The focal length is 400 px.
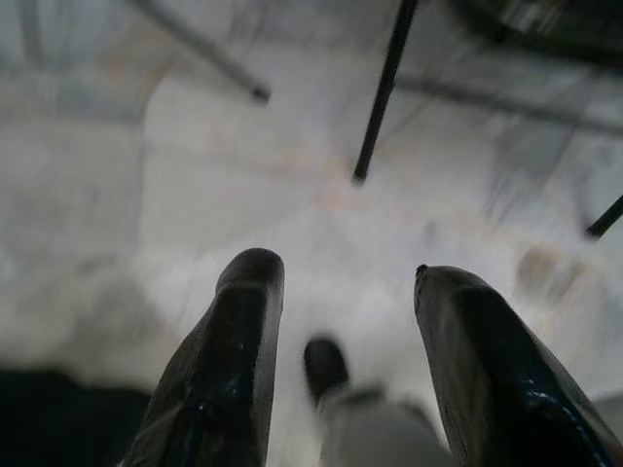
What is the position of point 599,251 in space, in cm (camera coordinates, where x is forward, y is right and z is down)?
(69.0, 49.2, 3.1)

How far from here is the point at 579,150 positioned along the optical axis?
75.6 centimetres

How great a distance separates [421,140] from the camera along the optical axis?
747 mm

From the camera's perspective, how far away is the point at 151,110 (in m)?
0.75

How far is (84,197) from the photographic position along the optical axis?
0.71 m

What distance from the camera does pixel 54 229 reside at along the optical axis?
0.69 meters

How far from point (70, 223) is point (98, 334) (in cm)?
20.3

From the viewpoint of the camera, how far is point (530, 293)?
677 mm

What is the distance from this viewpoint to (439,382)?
87 mm

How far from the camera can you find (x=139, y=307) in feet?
2.16

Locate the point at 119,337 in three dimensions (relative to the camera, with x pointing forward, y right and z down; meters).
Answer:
(0.649, -0.325, 0.171)

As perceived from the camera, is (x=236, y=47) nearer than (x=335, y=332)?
No

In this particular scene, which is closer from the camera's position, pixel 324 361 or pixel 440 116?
pixel 324 361

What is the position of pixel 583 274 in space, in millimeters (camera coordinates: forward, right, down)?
(683, 461, 72)

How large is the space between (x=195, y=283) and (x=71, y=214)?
261 mm

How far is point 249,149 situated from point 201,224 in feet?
0.53

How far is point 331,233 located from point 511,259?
0.32 meters

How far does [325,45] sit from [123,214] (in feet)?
1.70

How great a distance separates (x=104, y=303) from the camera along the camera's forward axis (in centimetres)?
65.9

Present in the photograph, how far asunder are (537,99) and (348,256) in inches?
20.12
